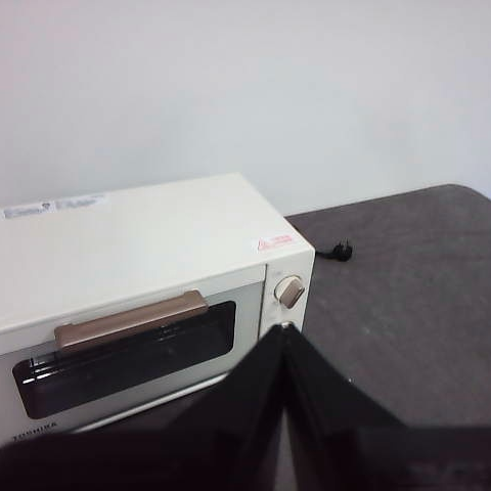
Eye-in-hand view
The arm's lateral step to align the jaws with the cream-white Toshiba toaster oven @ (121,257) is 6.7 inches to the left.
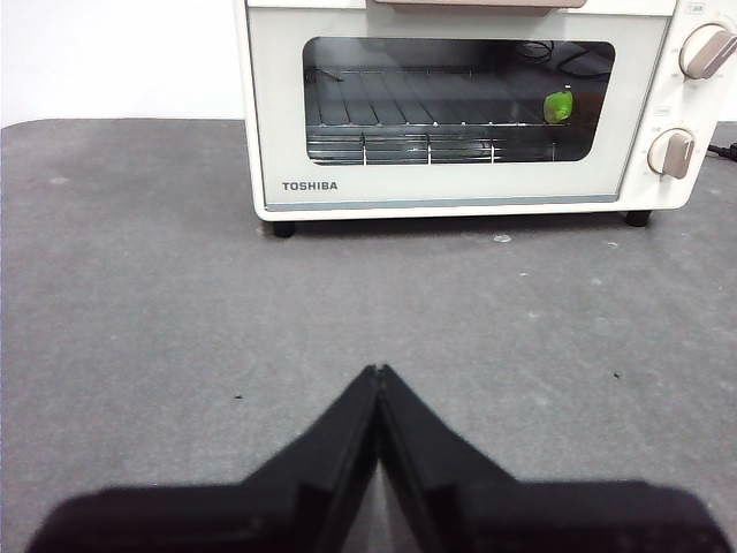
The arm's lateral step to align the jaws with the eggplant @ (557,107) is 5.3 inches to the right.
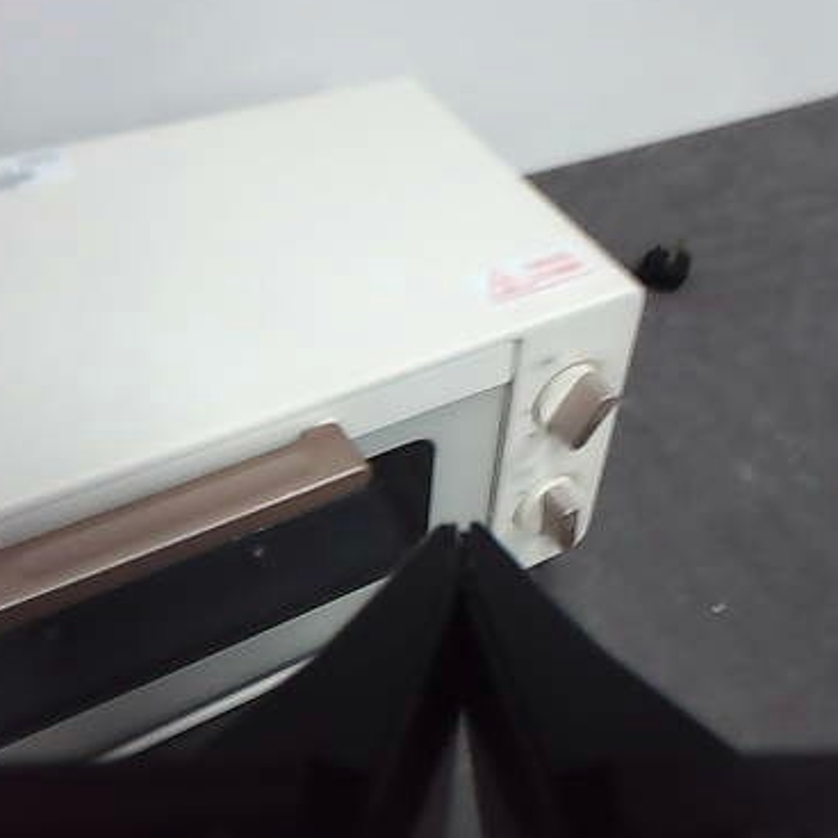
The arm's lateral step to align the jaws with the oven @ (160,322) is 4.5 inches to the left.
